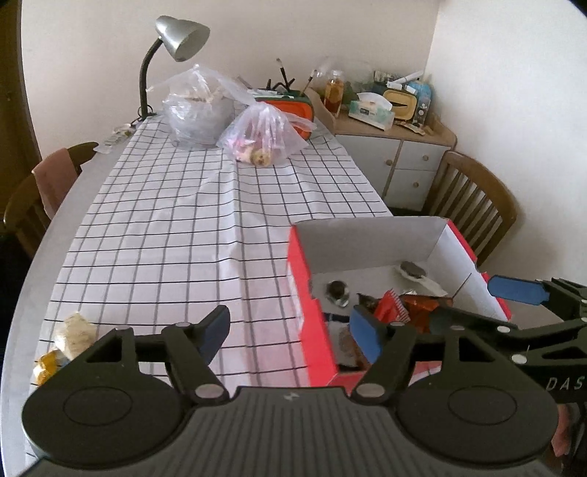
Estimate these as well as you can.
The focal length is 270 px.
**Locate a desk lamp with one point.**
(176, 40)

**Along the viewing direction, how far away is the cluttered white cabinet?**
39.6 in

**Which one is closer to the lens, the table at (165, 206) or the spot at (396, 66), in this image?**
The table at (165, 206)

